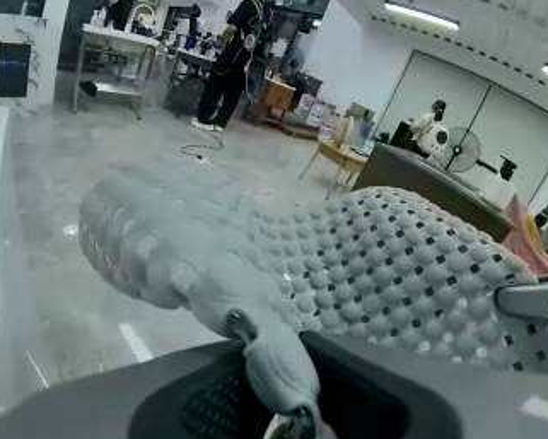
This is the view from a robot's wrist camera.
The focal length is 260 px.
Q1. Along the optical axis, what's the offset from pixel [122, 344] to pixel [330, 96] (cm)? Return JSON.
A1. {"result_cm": 450}

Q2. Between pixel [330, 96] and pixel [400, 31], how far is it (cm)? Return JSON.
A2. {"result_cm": 198}

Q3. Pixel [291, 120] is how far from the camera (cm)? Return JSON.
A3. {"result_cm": 478}

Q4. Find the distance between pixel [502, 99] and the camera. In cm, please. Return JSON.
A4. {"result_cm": 340}

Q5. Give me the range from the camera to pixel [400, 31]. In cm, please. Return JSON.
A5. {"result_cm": 402}

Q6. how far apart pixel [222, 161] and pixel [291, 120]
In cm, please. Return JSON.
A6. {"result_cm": 301}

